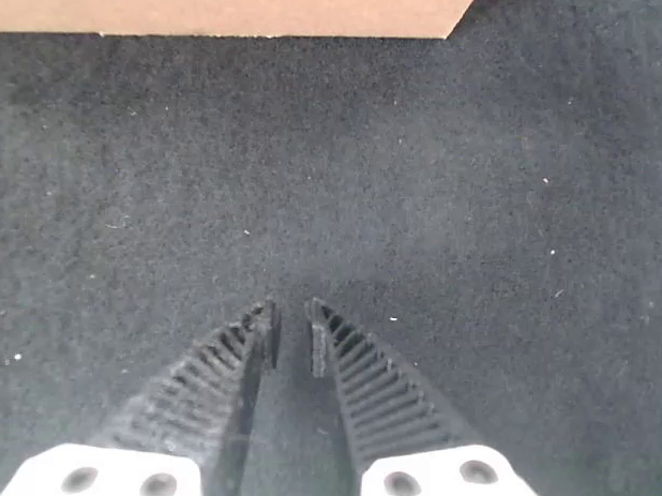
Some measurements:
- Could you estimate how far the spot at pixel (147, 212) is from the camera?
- Looks like 146 mm.
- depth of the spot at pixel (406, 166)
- Looks like 152 mm.
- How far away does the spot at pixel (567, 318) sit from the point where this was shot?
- I'd say 151 mm.
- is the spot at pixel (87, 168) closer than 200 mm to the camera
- yes
